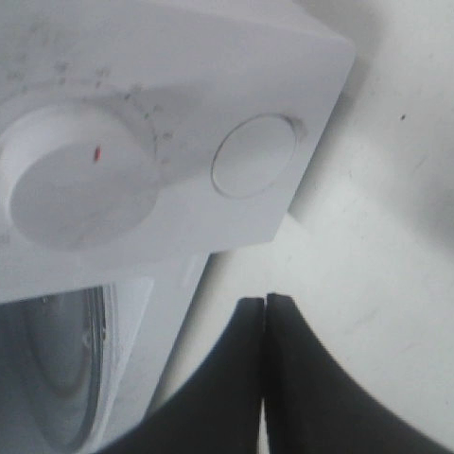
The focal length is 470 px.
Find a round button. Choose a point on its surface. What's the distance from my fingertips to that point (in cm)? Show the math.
Where the fingertips would meet: pixel (262, 331), depth ≈ 12.0 cm
Round button: pixel (254, 156), depth ≈ 16.5 cm
Forward = object depth − fingertip depth = 16.5 − 12.0 = 4.5 cm
Right of the fingertips ≈ -0.3 cm
Down from the fingertips ≈ -5.0 cm
Total distance = √(forward² + right² + down²) = √(4.5² + (-0.3)² + (-5.0)²) = 6.7 cm
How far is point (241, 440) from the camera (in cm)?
6.2
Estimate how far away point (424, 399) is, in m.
0.176
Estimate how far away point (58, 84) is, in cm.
11.2
